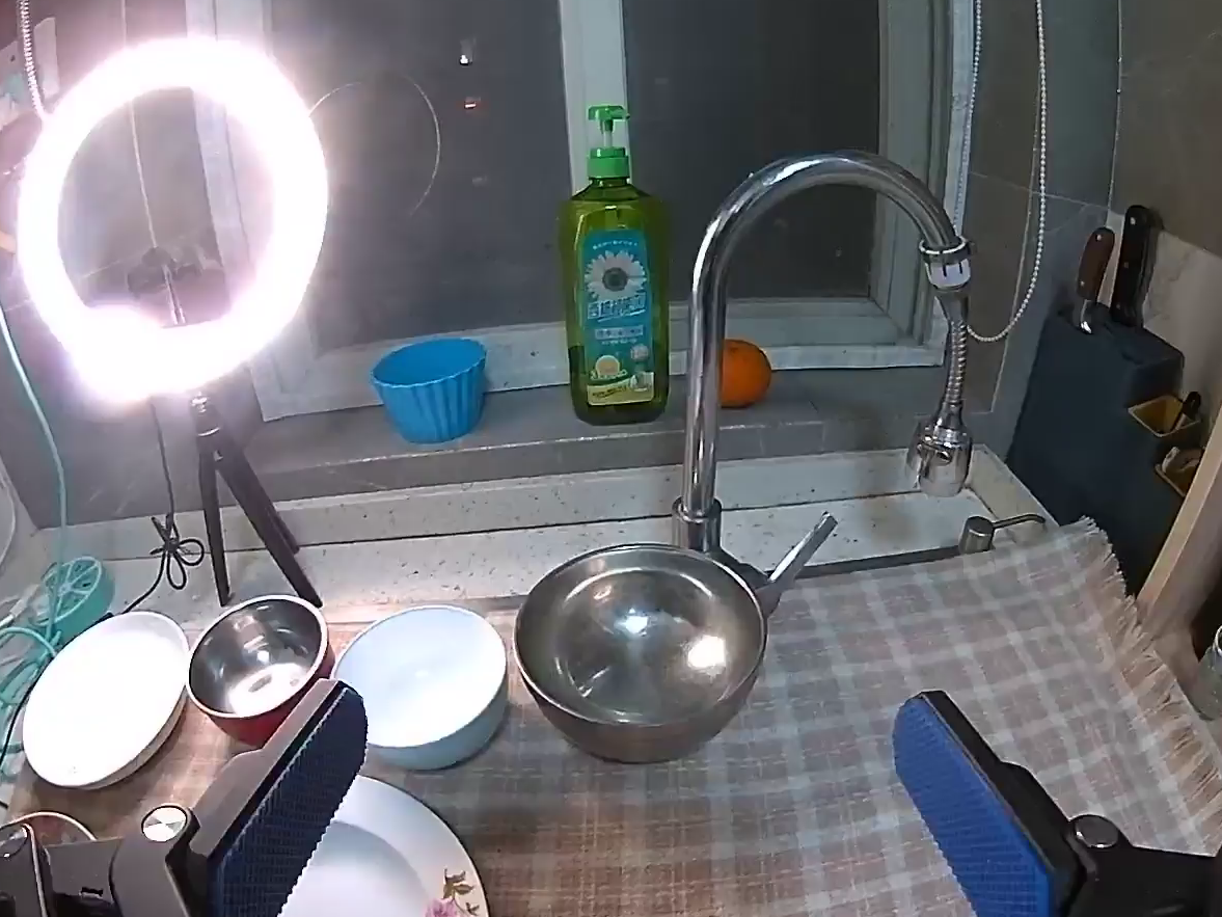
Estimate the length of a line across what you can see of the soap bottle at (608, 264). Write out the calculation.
Real size ≈ 8.9 cm
Edge pixels: (562, 264), (668, 264)
Size in the image = 668 - 562 = 106 px
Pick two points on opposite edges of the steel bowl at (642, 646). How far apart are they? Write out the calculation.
Real size ≈ 14.0 cm
Edge pixels: (517, 653), (763, 653)
Size in the image = 763 - 517 = 246 px
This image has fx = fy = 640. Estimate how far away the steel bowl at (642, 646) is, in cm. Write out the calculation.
Distance from the camera = focal length * real size / size in the image = 640 * 14.0 / 246 = 36.4 cm
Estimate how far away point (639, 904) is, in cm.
29.2
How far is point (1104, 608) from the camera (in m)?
0.411
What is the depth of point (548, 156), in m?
0.560
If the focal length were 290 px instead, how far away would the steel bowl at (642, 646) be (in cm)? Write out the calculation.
Distance from the camera = focal length * real size / size in the image = 290 * 14.0 / 246 = 16.5 cm
